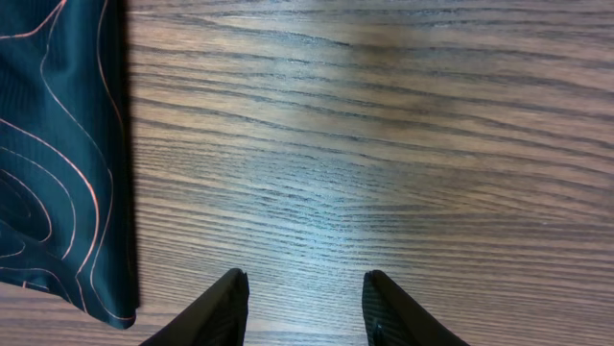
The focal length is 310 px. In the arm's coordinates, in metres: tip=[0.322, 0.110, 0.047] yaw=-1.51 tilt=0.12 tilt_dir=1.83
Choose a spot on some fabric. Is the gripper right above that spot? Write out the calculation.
Fabric: at (67, 244)
Going straight down, the gripper lands at: (318, 194)
Offset right in the picture ≈ -0.130 m
Offset up in the picture ≈ -0.033 m
Picture right, in the arm's axes = (cos(yaw), sin(yaw)) = (cos(-1.51), sin(-1.51)) = (0.061, -0.998)
Picture up, in the arm's axes = (-sin(yaw), cos(yaw)) = (0.998, 0.061)
Move = offset right * picture right + offset up * picture up = -0.130 * (0.061, -0.998) + (-0.033) * (0.998, 0.061) = (-0.041, 0.128) m
Goal = tip + move = (0.322, 0.110) + (-0.041, 0.128) = (0.281, 0.238) m
Distance to move = sqrt((-0.041)^2 + 0.128^2) = 0.134 m
Lined up (within 0.02 m)? 0.134 >= 0.02, so no
